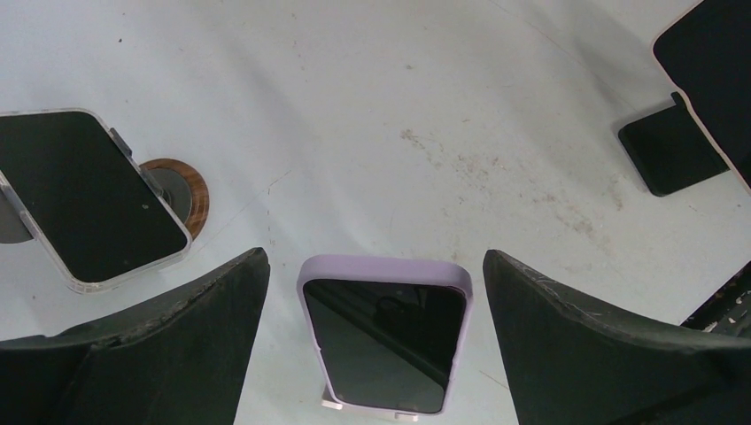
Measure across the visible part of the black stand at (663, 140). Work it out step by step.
Physical span ≈ 6.9 cm
Endpoints: (647, 117), (693, 184)
Span in pixels = √((693 − 647)² + (184 − 117)²) = 81 px
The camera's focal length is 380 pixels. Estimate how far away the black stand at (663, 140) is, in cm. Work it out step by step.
Distance from the camera = focal length × physical span / span in pixels = 380 × 6.9 / 81 = 32.4 cm
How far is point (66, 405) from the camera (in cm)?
5.8
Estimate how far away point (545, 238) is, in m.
0.323
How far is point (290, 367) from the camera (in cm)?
31.1
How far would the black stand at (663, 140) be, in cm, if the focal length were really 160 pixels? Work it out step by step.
Distance from the camera = focal length × physical span / span in pixels = 160 × 6.9 / 81 = 13.6 cm
